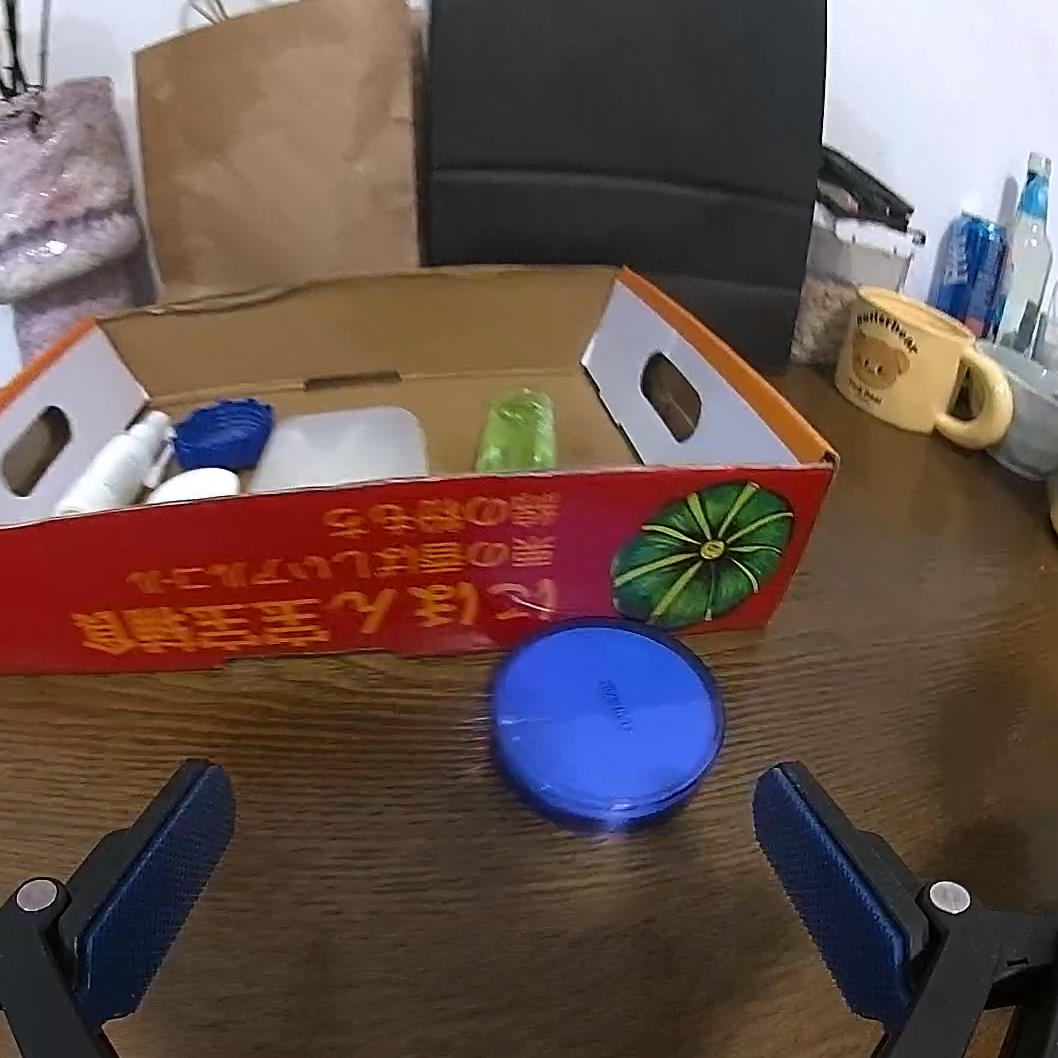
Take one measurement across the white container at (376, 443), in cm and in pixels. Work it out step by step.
True size ≈ 6.2 cm
Edges: (262, 456), (424, 438)
Size in pixels = √((424 − 262)² + (456 − 438)²) = 163 px
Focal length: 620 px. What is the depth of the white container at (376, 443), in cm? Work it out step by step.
Depth = focal length × true size ÷ size in pixels = 620 × 6.2 ÷ 163 = 23.6 cm
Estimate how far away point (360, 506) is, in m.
0.148
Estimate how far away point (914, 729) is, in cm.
17.0
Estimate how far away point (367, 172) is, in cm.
32.6
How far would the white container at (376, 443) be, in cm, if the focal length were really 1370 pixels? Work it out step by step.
Depth = focal length × true size ÷ size in pixels = 1370 × 6.2 ÷ 163 = 52.1 cm
